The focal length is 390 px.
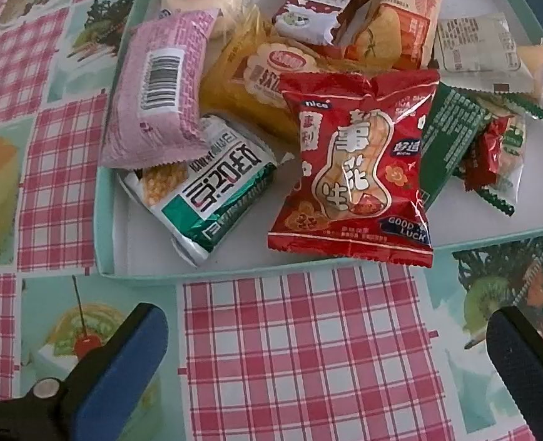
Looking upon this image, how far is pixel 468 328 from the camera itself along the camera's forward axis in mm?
175

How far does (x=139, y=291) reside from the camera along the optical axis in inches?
7.99

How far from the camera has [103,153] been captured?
0.187 m

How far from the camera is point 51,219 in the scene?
8.78 inches

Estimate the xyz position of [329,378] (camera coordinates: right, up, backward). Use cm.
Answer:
(2.6, -7.7, -17.3)

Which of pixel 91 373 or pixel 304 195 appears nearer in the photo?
pixel 91 373

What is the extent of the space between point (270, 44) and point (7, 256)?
21.9cm

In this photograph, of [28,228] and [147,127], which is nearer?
[147,127]

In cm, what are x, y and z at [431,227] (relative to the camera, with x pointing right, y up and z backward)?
(8.5, -0.4, -19.4)

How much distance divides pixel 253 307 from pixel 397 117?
0.379ft

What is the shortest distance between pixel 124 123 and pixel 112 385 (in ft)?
0.443

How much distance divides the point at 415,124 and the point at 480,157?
1.96 inches

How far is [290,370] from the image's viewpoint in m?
0.178

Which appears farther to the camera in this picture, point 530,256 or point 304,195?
point 530,256

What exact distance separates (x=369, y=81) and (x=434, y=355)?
0.444 feet

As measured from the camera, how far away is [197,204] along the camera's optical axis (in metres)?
0.183

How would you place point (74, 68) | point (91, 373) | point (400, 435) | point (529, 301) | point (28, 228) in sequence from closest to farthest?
point (91, 373), point (400, 435), point (529, 301), point (28, 228), point (74, 68)

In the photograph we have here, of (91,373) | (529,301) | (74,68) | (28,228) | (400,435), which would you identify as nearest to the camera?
(91,373)

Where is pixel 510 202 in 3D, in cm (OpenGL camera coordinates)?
(12.9, 0.8, -18.1)

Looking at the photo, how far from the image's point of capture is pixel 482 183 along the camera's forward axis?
0.168 metres

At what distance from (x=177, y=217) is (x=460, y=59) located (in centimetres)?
17.7

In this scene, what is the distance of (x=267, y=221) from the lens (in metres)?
0.205

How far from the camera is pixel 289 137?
194 millimetres
